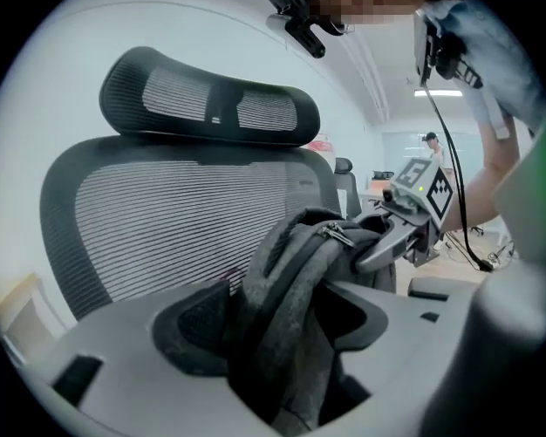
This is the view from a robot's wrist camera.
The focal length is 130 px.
In this picture, how far from the camera is pixel (249, 144)?
203 mm.
please estimate depth for pixel (308, 249)
88 mm.
Which sits further from the lens, pixel (363, 147) or pixel (378, 119)?
Pixel (378, 119).
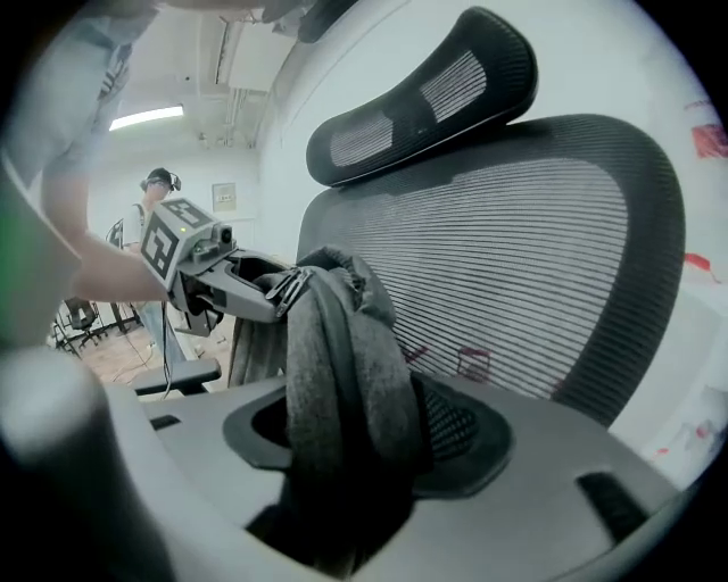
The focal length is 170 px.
In this picture, how far from the camera is pixel (522, 256)?
98 mm.
please estimate depth for pixel (271, 164)
1833 mm.
Which sits further from the lens, pixel (225, 191) or pixel (272, 309)?
Pixel (225, 191).
